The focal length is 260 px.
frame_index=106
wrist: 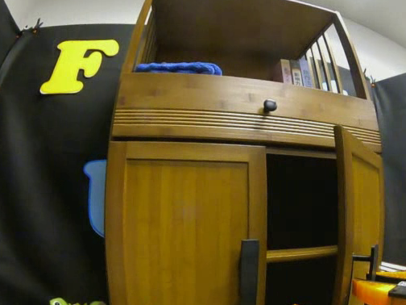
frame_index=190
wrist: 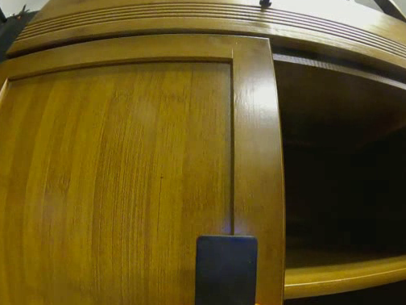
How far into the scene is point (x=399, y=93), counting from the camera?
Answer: About 0.239 m
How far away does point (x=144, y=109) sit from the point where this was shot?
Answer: About 0.185 m
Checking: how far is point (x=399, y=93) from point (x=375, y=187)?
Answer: About 0.252 m
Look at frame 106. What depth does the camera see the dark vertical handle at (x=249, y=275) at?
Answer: About 0.373 m
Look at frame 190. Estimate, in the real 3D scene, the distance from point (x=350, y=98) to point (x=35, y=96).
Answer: About 0.340 m
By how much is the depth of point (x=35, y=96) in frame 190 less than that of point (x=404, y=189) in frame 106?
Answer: 0.842 m
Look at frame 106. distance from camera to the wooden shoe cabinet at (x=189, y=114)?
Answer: About 0.470 m
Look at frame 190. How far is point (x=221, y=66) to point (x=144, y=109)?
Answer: About 0.073 m
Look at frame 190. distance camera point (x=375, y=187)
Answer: About 0.410 m
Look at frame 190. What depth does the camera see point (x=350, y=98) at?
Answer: About 0.278 m
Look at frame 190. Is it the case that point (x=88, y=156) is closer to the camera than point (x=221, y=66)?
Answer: Yes
